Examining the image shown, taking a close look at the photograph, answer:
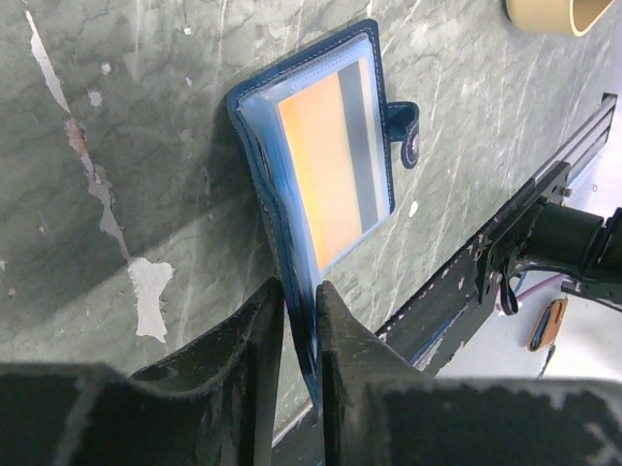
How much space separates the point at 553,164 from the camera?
0.495m

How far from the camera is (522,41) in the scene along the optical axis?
13.05 inches

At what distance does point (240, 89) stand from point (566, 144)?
0.465 m

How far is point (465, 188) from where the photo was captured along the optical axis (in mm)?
340

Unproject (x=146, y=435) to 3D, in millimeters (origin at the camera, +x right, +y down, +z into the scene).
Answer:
(-15, 19, 43)

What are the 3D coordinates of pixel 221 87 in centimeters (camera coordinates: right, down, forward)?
(-3.1, -5.0, 16.0)

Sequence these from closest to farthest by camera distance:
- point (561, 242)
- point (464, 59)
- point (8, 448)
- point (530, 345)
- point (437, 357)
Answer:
point (8, 448) → point (464, 59) → point (437, 357) → point (561, 242) → point (530, 345)

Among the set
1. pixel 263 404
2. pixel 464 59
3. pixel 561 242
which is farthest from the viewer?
pixel 561 242

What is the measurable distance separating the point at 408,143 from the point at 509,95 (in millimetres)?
173

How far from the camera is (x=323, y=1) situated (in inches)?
7.13

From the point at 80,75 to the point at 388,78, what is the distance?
5.78 inches

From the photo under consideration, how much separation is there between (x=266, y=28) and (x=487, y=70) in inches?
7.67

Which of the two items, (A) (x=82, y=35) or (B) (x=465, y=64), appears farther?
(B) (x=465, y=64)

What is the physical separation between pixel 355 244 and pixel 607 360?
940mm

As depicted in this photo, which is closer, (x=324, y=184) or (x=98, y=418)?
(x=98, y=418)

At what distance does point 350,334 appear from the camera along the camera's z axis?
97mm

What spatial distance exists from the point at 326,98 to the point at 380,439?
6.61 inches

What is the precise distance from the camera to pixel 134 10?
0.131 metres

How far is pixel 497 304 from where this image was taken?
491 millimetres

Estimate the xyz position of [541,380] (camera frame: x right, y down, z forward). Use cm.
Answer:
(1.7, 1.1, 3.4)

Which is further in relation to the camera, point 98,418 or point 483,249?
point 483,249

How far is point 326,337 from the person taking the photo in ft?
0.314

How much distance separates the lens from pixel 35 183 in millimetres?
127
